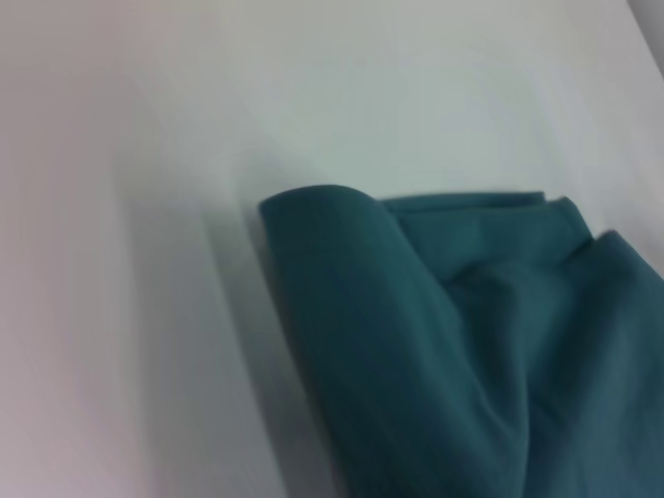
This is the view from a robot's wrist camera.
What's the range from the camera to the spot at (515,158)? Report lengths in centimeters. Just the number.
40.4
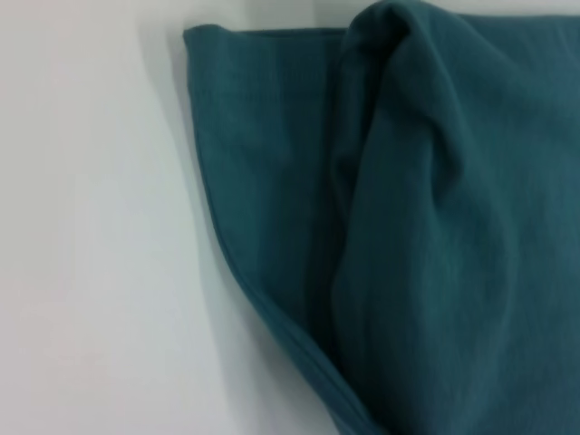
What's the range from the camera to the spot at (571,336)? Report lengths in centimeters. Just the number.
24.0
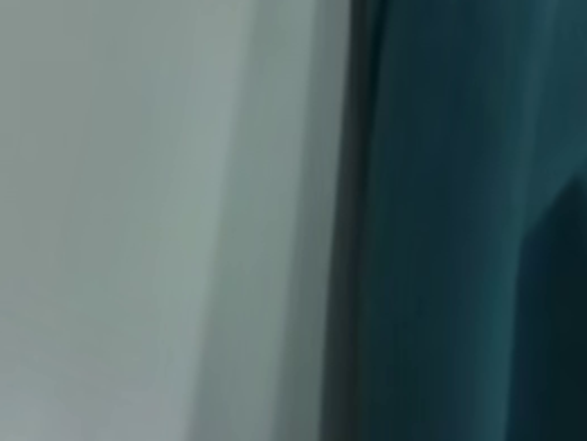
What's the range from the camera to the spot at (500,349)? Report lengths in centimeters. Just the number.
19.0
